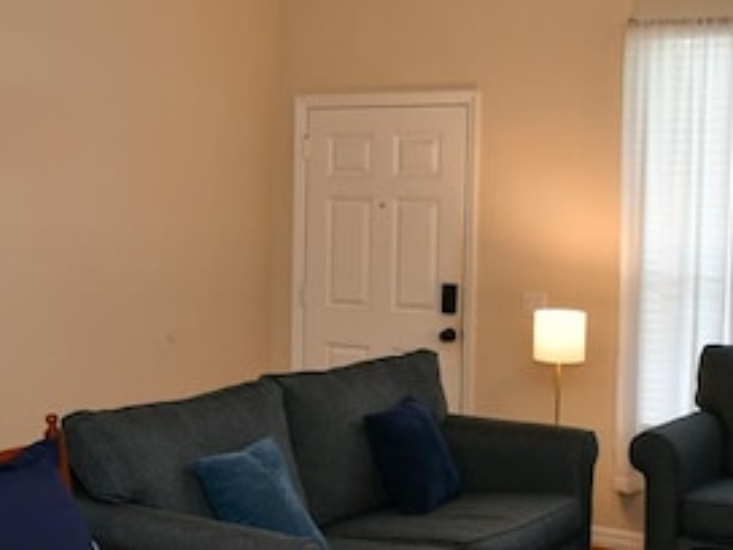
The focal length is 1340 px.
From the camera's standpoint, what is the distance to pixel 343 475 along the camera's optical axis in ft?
15.0

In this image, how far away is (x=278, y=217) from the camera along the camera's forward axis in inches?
276

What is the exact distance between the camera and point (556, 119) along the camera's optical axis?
627 cm

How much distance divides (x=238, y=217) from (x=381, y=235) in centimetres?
73

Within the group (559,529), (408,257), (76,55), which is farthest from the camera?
(408,257)

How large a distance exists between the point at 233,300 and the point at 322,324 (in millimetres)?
486

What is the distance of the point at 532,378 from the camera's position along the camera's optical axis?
6.37m

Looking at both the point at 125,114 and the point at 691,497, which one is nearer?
the point at 691,497

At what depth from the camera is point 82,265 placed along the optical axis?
575cm

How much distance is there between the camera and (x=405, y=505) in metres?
4.66

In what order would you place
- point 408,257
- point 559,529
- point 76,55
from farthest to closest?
point 408,257
point 76,55
point 559,529

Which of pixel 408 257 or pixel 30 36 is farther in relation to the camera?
pixel 408 257

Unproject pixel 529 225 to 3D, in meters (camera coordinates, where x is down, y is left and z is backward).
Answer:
(-0.24, -0.77, -6.36)

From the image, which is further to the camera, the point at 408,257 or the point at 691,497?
the point at 408,257

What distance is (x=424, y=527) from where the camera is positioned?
441 cm

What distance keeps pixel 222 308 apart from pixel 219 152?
0.78 m

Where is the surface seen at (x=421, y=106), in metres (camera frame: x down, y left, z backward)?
(-0.83, -0.27, -6.60)

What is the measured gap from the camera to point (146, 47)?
20.0ft

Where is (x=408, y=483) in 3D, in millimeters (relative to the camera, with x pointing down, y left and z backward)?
(724, -143, -4668)

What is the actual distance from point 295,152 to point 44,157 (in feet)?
5.70

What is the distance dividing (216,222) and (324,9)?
124 centimetres

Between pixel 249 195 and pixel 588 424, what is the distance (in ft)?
6.74

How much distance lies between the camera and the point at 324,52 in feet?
22.5
